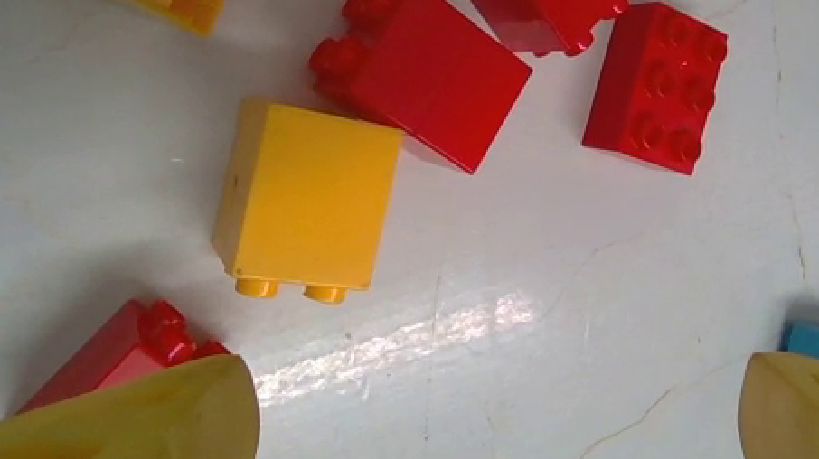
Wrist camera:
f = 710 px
If the camera swivels sideways, in which direction, right or left, is the red lego at [662, 60] lost before it is ever centred? -> left
If you read the photo like a line of Hebrew text, does the red lego at [662, 60] come after or before the middle? -> before
